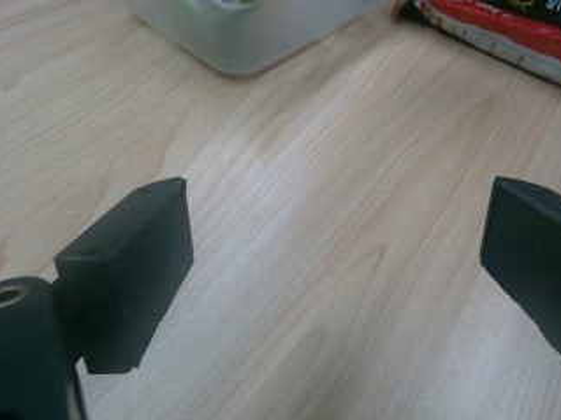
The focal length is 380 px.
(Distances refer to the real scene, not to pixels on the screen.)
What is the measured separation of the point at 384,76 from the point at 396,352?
0.182 metres

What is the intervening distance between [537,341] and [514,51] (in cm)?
19.7

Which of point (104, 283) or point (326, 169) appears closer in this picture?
point (104, 283)

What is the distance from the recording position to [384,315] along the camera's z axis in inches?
6.05

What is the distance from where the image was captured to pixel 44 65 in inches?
9.86

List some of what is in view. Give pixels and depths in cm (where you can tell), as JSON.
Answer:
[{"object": "clear plastic container", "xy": [243, 30]}, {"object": "red snack packet", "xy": [556, 34], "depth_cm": 23.0}]

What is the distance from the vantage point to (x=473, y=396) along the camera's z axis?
135 mm

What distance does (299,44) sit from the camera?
0.830ft

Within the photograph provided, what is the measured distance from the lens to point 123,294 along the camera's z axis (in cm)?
7.4

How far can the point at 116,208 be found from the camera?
0.090 metres

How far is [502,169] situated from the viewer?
0.663ft

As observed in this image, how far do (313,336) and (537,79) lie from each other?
243mm

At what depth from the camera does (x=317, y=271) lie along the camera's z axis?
16.6 cm

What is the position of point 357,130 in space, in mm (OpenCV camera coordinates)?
(45, -46, 219)

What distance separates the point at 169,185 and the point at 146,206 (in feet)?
0.039

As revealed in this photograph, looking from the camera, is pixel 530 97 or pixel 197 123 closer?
pixel 197 123

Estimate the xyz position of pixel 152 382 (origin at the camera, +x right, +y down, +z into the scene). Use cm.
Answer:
(-4.5, 6.2, 14.0)

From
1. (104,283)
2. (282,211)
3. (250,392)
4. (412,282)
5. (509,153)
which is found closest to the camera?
(104,283)
